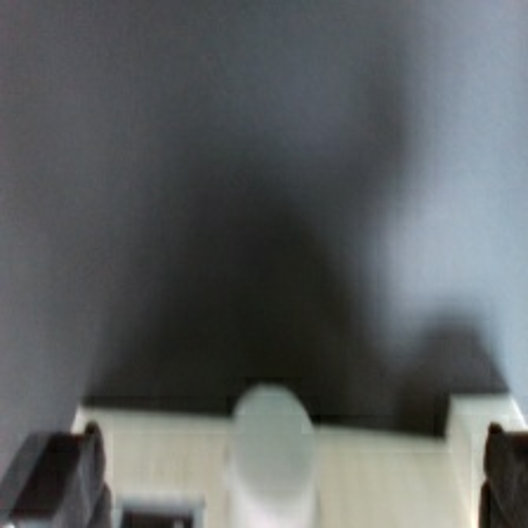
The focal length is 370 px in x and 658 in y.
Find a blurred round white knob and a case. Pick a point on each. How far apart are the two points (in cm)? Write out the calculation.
Blurred round white knob: pixel (272, 449), depth ≈ 8.5 cm
Case: pixel (378, 460), depth ≈ 12.2 cm
Offset in the image plane ≈ 3.7 cm
Depth offset = 12.2 - 8.5 = 3.7 cm
Distance = sqrt(offset in the image plane^2 + depth offset^2) = sqrt(3.7^2 + 3.7^2) = 5.2 cm
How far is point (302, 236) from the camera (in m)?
0.106
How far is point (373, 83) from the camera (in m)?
0.094
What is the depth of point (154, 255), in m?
0.107
